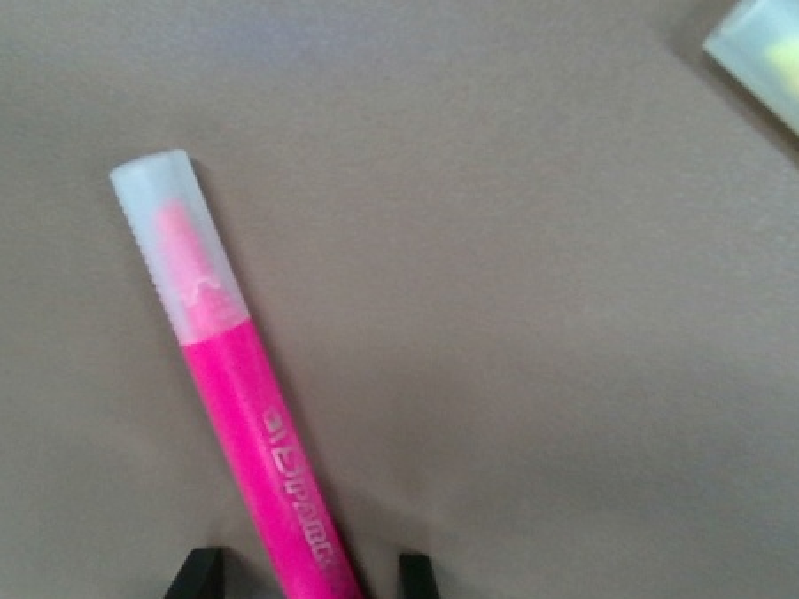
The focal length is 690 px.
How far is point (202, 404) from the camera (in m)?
0.147
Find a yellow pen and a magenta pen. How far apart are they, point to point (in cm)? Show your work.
Yellow pen: at (773, 43), depth ≈ 11.9 cm
Magenta pen: at (160, 190), depth ≈ 12.9 cm
Offset in the image plane ≈ 11.3 cm
Depth offset = 12.9 - 11.9 = 1.0 cm
Straight-line distance = √(offset in the image plane² + depth offset²) = √(11.3² + 1.0²) = 11.3 cm
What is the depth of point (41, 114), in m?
0.135
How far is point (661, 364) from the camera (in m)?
0.138
